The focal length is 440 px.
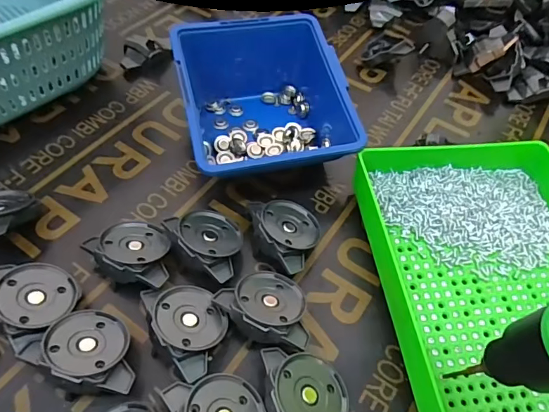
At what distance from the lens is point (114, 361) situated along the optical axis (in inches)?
9.20

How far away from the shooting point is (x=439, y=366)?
247 mm

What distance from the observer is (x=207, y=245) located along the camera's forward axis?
278mm

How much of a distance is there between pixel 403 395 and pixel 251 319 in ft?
0.319

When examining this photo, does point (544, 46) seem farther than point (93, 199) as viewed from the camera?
Yes

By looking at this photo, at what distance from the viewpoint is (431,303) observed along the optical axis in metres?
0.271

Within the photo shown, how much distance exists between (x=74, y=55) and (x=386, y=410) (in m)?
0.338

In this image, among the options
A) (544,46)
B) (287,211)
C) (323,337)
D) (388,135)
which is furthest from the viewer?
(544,46)

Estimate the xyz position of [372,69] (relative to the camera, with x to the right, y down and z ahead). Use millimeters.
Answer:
(97, -136, 433)

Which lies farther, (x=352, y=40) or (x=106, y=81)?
(x=352, y=40)

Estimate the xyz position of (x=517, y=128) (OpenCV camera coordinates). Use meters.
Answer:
(0.222, -0.071, 0.398)

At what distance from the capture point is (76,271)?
0.928 feet

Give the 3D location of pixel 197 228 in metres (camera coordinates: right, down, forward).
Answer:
(-0.050, 0.015, 0.286)

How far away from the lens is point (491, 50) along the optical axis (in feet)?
1.346

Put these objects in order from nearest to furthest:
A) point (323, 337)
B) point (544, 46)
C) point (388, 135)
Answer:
point (323, 337) < point (388, 135) < point (544, 46)

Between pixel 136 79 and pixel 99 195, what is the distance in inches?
5.58

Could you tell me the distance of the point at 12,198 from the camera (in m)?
0.296

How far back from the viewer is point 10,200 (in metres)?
0.294

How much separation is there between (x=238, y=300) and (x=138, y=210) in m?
0.113

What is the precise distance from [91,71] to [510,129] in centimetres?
37.7

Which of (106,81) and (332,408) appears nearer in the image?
(332,408)

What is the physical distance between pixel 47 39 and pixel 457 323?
339 millimetres

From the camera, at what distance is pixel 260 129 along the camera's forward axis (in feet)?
1.220
